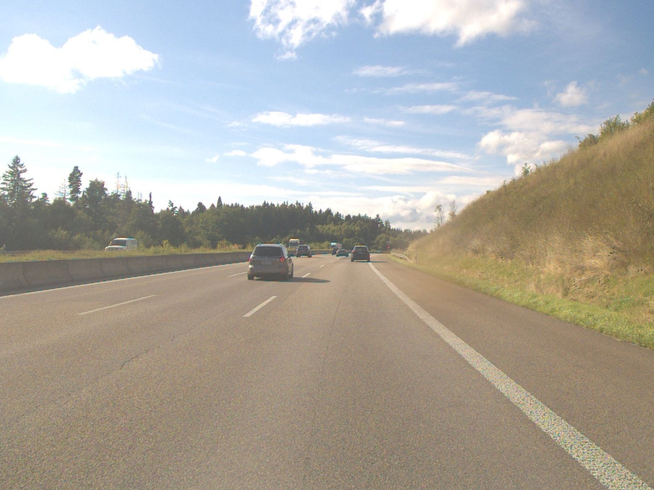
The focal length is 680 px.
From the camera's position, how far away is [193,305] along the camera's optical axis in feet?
57.1

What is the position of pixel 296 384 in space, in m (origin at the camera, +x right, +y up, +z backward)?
(-0.34, -1.47, -7.53)

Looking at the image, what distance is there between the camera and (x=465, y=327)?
42.4ft

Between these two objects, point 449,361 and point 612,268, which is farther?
point 612,268

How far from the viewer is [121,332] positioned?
11892 millimetres

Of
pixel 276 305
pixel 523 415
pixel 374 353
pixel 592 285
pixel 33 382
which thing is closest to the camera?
pixel 523 415

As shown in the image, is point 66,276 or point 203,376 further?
point 66,276

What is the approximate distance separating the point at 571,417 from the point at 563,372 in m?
2.30

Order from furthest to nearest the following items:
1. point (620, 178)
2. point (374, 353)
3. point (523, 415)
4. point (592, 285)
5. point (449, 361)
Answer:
point (620, 178), point (592, 285), point (374, 353), point (449, 361), point (523, 415)

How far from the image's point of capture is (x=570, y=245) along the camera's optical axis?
82.6ft

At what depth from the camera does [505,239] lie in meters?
36.3

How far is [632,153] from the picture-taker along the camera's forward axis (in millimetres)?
40416

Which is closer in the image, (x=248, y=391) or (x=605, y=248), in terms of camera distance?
(x=248, y=391)

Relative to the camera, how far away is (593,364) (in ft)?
29.6

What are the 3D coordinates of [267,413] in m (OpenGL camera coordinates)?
(-0.53, -1.44, -6.15)

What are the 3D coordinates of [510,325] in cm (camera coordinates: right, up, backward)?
(361, -152, -1326)

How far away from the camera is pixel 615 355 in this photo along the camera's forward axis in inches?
380

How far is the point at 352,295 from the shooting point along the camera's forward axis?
21.3 metres

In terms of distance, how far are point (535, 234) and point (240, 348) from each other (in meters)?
23.3

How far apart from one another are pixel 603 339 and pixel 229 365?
651 centimetres

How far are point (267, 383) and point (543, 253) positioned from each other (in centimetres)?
2376

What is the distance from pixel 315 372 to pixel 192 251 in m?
41.8

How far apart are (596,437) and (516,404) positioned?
46.2 inches
